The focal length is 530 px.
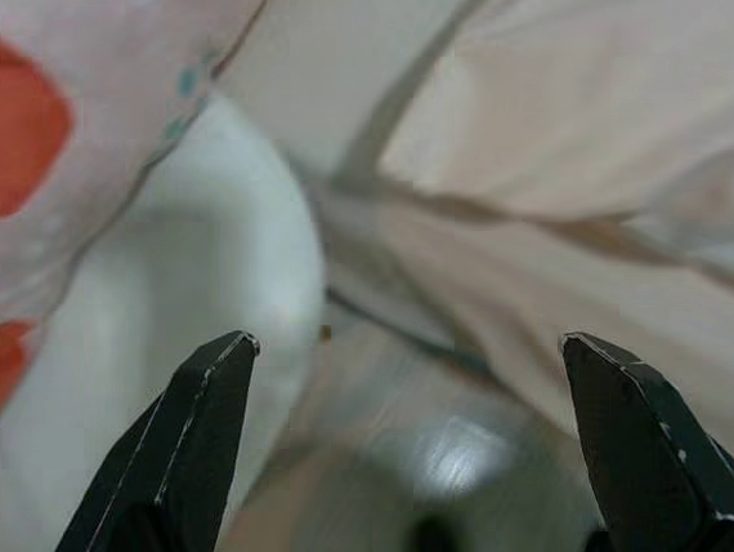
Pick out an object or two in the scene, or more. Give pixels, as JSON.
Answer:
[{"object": "patterned pillow", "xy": [36, 115]}, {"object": "white chair", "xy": [218, 298]}]

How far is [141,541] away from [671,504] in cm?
7.2

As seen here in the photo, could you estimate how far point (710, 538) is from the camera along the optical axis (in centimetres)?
6.6

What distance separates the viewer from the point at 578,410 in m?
0.11

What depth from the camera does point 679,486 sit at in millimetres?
71

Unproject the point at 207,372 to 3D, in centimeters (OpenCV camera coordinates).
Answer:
(-2.7, 1.6, 8.9)

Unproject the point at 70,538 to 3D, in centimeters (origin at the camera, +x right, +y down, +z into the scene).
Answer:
(-3.7, 3.3, 6.6)

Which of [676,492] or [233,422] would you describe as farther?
[233,422]

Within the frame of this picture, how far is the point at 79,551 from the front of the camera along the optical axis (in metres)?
0.06

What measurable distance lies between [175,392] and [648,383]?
76 millimetres

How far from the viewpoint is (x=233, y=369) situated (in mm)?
100

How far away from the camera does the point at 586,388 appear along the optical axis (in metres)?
0.10

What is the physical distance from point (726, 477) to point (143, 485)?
7.7cm

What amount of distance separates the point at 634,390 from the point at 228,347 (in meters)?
0.07

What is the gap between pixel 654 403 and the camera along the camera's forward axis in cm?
7.9

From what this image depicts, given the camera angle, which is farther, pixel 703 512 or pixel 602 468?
pixel 602 468

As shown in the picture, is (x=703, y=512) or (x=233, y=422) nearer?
(x=703, y=512)

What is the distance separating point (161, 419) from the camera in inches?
3.11
